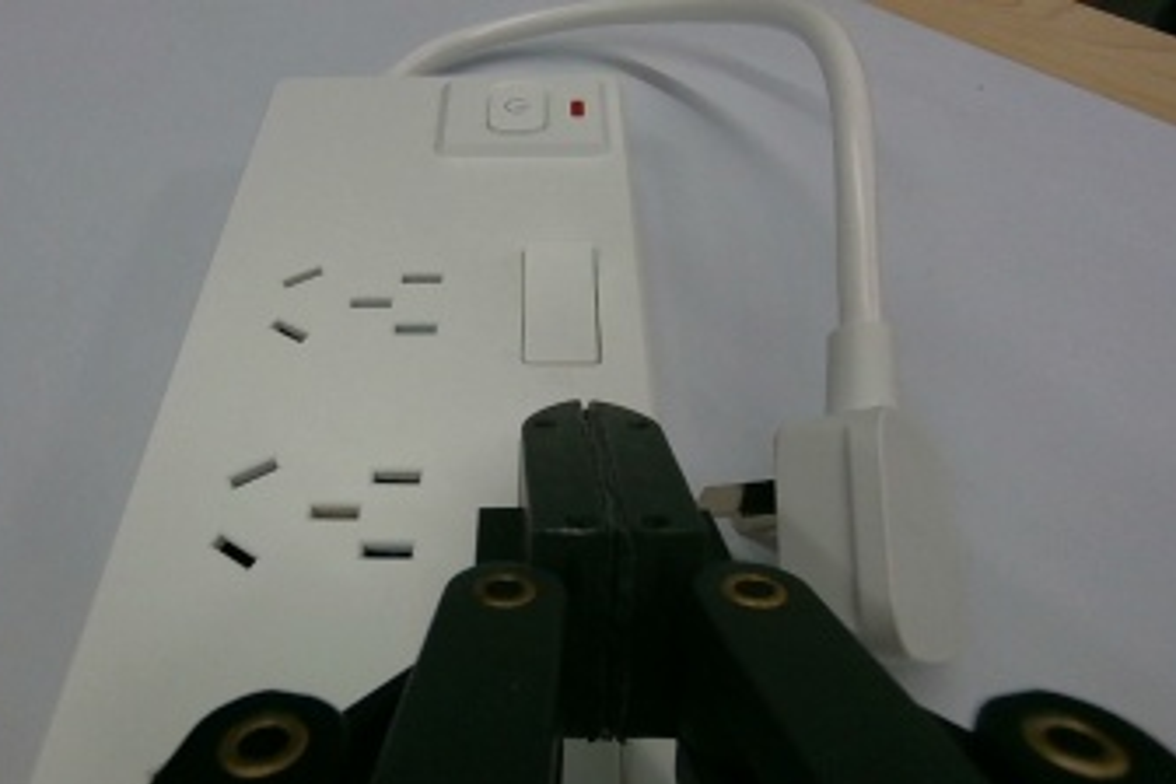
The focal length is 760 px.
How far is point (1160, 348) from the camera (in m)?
0.164
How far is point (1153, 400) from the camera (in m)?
0.157
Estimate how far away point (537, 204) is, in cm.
15.8
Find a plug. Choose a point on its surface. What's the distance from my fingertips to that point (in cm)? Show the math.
Where the fingertips would meet: at (580, 463), depth ≈ 11.2 cm
Plug: at (862, 519), depth ≈ 10.4 cm
Ahead = object depth - fingertip depth = 10.4 - 11.2 = -0.8 cm
Right of the fingertips ≈ 3.8 cm
Down from the fingertips ≈ 0.7 cm
Distance = √(ahead² + right² + down²) = √((-0.8)² + 3.8² + 0.7²) = 3.9 cm
